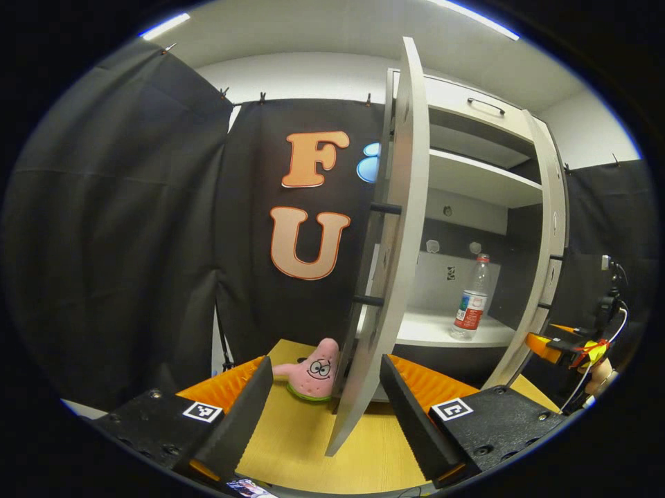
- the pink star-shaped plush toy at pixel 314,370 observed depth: 50.0 cm.
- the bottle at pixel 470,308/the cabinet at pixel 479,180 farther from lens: The cabinet.
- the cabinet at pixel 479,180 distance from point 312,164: 63.5 cm.
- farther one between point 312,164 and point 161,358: Point 312,164.
